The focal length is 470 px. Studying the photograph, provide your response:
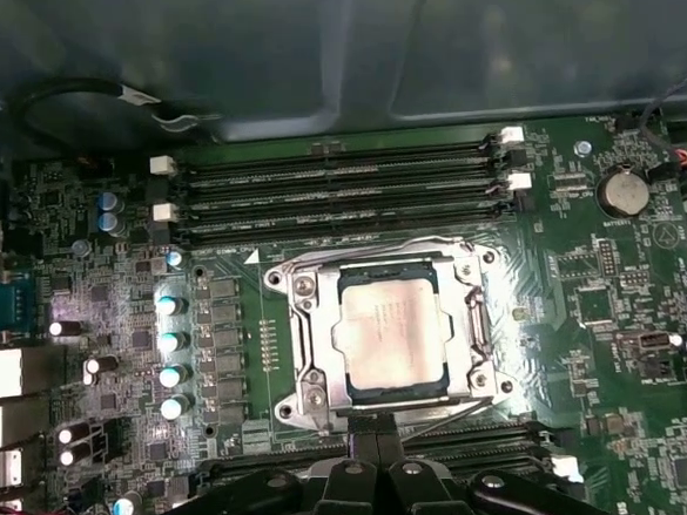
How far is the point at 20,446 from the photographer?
17.5 cm

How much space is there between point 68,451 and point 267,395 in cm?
7.7

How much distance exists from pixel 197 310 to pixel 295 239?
5.1cm

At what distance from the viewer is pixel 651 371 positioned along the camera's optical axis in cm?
20.2

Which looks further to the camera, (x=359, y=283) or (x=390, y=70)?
(x=359, y=283)

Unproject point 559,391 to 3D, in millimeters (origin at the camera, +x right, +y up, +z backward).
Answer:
(93, -58, -200)

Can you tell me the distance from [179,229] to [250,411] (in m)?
0.081

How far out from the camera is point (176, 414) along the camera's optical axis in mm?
185

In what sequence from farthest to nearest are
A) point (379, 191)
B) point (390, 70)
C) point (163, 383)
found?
point (379, 191), point (163, 383), point (390, 70)

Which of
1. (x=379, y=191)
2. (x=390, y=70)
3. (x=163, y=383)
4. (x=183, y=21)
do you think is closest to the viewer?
(x=183, y=21)

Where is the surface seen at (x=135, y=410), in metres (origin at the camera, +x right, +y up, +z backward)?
(-0.086, -0.063, -0.192)

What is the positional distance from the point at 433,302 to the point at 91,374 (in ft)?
0.472

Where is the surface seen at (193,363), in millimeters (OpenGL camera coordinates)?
(-63, -44, -196)

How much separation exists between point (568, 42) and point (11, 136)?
7.93 inches

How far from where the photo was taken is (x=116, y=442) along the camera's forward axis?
189mm

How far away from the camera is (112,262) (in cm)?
20.0

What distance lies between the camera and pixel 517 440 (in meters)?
0.193

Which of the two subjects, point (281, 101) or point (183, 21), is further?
point (281, 101)

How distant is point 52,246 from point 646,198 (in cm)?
26.3

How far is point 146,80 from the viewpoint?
0.160 m

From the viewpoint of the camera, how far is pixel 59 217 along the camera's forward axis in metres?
0.202

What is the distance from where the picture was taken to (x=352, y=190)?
208 mm
